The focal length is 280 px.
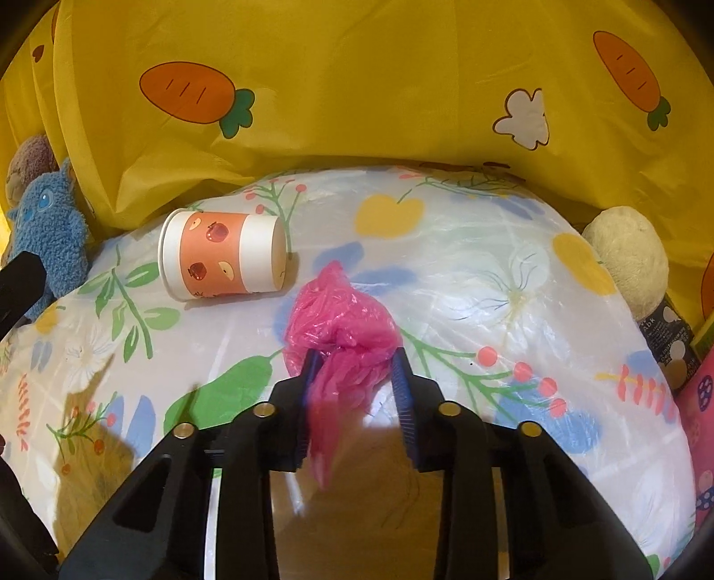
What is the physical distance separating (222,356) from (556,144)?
1.098 ft

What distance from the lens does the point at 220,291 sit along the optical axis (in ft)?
0.564

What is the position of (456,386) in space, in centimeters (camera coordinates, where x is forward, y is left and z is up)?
(13.3, -5.4, -5.0)

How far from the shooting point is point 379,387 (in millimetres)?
138

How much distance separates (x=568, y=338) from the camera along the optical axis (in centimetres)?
13.6

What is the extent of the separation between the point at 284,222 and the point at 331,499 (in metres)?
0.224

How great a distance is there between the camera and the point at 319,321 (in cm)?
12.4

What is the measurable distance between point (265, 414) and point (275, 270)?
4.53 inches

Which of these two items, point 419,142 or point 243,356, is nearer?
point 243,356

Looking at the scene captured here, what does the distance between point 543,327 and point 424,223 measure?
12.5 cm

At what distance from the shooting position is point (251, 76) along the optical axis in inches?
8.33

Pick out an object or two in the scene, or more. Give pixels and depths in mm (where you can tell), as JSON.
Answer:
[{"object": "crumpled pink plastic bag", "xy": [343, 321], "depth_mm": 122}, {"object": "flowered cloth", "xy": [491, 312], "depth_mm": 158}, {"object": "orange-and-white paper cup", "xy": [222, 254], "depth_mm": 158}, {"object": "cream ball", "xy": [625, 258]}]

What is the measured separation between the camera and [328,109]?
21.8cm

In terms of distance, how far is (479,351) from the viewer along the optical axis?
5.65 inches

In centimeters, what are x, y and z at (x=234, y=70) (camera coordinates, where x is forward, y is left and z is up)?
(20.7, 13.1, 24.3)

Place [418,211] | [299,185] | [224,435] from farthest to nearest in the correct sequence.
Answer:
[299,185] > [418,211] > [224,435]

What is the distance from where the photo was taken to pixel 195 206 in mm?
275
